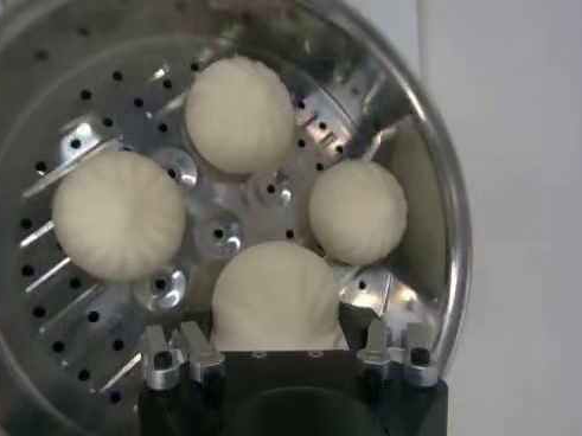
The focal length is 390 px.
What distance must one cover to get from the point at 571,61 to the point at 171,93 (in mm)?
421

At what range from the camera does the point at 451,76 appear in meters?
0.52

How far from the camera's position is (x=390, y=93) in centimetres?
27.3

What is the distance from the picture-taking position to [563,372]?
0.38 metres

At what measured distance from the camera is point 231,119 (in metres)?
0.24

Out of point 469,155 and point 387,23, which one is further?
point 387,23

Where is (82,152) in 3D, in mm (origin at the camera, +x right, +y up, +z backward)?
(-136, 43, -244)

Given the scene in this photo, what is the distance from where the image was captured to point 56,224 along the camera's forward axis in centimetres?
20.4

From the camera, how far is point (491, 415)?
0.42 meters

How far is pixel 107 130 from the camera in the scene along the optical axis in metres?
0.25

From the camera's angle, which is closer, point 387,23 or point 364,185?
point 364,185

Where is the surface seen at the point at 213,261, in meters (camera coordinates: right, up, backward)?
(-0.053, -0.030, -0.264)

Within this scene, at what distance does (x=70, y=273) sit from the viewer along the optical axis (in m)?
0.23

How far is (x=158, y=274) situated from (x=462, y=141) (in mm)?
407

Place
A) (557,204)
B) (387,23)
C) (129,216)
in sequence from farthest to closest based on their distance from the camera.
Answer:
(387,23)
(557,204)
(129,216)

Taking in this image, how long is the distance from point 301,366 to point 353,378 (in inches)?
0.82

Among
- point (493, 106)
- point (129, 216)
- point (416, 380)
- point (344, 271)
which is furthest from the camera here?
point (493, 106)

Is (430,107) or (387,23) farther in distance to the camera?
(387,23)

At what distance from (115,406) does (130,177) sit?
13.9 centimetres

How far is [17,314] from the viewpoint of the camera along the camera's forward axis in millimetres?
211

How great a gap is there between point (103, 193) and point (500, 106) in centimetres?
43.6

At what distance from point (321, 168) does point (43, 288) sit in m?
0.21

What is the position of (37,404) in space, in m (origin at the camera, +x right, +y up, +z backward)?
(-0.142, -0.105, -0.204)
